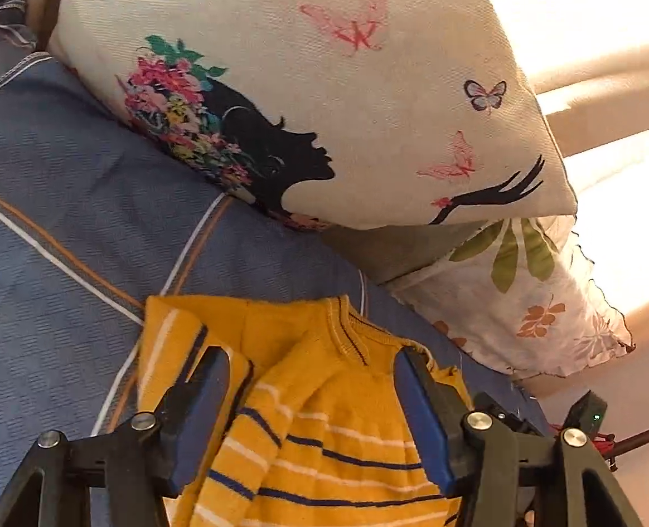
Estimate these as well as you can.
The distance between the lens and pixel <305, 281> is 30.7 cm.
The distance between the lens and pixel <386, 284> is 43.9 cm.
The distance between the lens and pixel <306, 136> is 18.8 cm.
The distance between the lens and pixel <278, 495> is 17.4 cm.
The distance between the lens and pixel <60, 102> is 17.6 cm.
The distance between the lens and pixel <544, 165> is 18.4 cm.
